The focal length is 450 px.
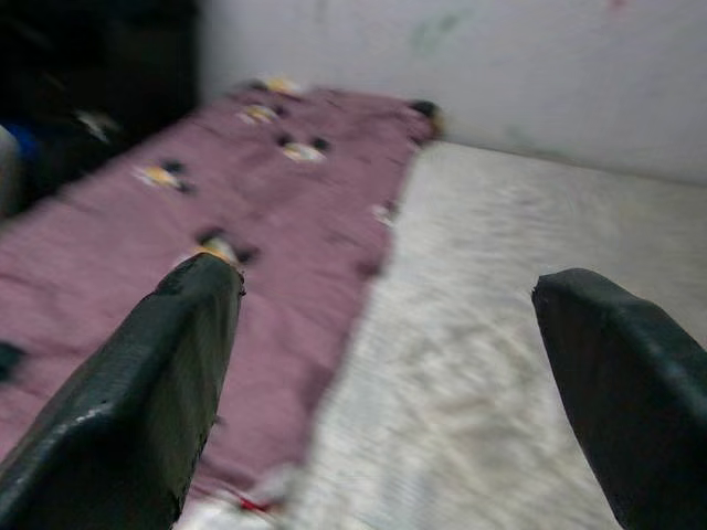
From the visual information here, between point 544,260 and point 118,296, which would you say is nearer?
point 118,296

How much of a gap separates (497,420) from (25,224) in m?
0.810

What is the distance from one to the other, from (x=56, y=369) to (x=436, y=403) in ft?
1.451

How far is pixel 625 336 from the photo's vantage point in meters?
0.070

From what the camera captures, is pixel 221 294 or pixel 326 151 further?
pixel 326 151

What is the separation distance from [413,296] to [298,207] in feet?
0.987

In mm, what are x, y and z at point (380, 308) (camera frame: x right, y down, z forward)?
(39, 71, 666)

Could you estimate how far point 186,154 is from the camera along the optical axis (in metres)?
1.008

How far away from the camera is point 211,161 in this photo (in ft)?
3.236

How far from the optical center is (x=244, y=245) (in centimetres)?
74.3

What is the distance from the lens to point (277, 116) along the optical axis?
3.897 ft

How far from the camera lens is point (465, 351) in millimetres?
606

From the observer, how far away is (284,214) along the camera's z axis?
83.5 cm

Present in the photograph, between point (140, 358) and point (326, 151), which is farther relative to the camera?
point (326, 151)

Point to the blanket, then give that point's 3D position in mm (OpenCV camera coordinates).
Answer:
(167,222), at (-331, -68, 795)

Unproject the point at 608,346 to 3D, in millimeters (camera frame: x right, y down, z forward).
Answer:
(42, 14, 74)

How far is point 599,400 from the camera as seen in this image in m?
0.078

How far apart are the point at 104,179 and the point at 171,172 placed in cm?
12.8
